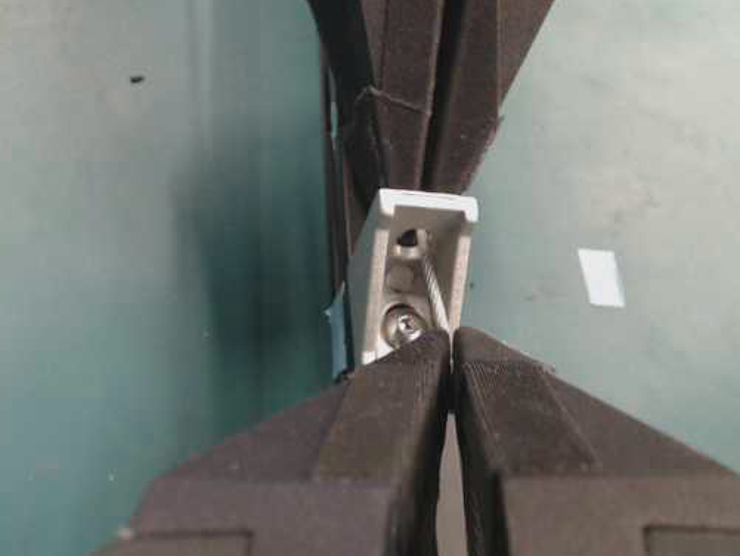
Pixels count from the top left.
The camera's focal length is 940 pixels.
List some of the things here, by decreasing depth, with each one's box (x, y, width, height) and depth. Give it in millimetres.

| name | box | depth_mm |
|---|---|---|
| white tape piece | [578, 248, 47, 60] | 258 |
| metal screw | [383, 305, 44, 44] | 184 |

